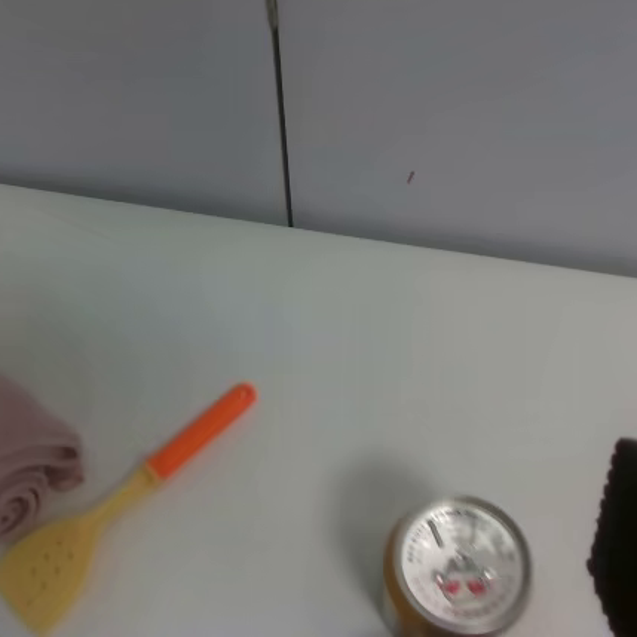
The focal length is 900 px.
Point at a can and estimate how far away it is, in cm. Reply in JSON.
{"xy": [459, 570], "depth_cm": 40.0}
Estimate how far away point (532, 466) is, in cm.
51.9
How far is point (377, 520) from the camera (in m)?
0.510
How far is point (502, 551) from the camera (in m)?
0.399
